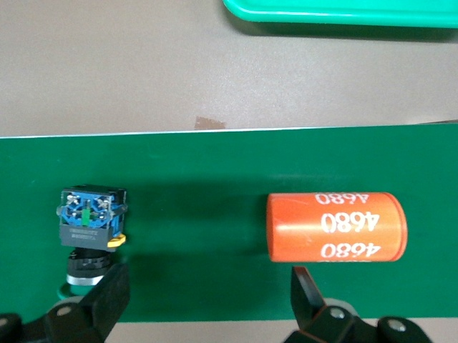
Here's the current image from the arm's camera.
If you pull the orange cylinder seen at (312, 226) toward the centre of the photo, on which side of it are you, left or right? Format: JSON
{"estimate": "left"}
If the orange cylinder seen at (312, 226) were nudged away from the picture's centre line, which way would it travel, right or left? Format: JSON
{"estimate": "right"}
